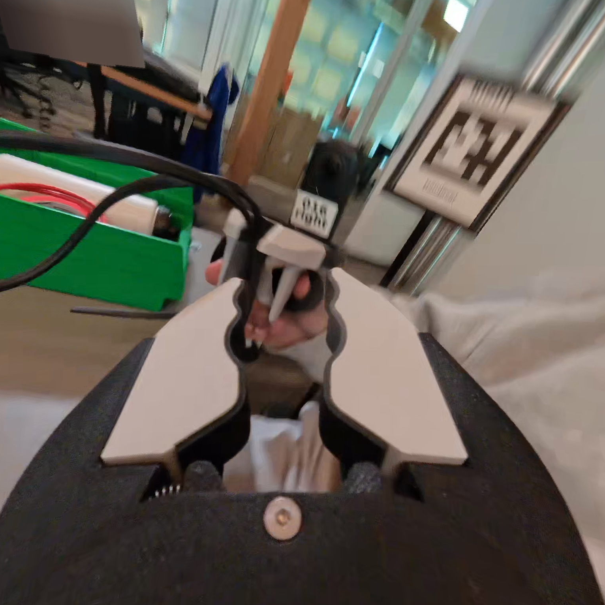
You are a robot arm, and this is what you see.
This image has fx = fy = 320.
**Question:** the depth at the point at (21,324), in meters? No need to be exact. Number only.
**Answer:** 0.29

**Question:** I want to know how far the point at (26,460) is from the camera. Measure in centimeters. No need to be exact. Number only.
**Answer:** 21

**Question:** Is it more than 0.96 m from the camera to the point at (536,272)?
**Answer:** yes

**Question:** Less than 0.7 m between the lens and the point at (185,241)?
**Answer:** yes

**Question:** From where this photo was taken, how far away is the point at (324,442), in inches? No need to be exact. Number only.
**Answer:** 3

